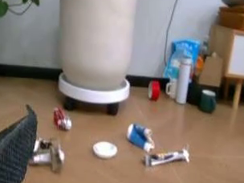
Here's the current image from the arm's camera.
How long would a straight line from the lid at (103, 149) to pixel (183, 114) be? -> Approximately 0.63m
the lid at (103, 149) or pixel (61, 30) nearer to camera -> The lid at (103, 149)
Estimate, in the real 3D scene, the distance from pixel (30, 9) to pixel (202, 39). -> Approximately 1.17m
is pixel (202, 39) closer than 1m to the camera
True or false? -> False
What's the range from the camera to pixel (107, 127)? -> Approximately 1.20m
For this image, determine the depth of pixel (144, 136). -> Approximately 1.09m
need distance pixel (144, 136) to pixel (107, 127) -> Approximately 0.20m
